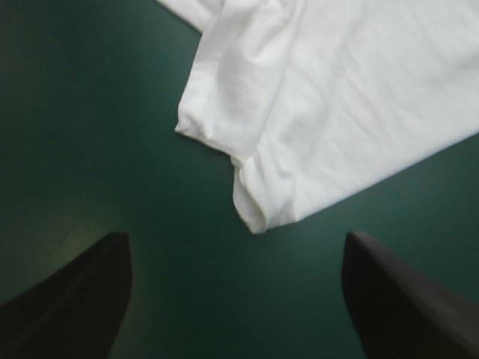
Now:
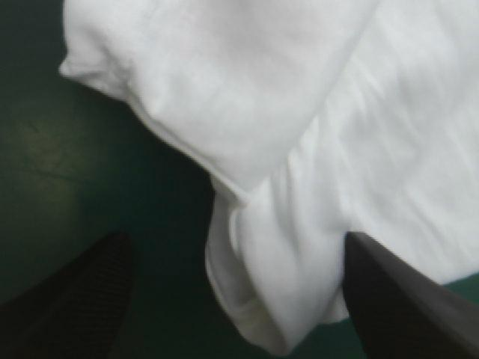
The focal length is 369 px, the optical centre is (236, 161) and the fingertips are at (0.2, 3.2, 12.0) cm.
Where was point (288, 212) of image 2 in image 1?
[261, 168]
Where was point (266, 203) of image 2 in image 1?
[252, 164]
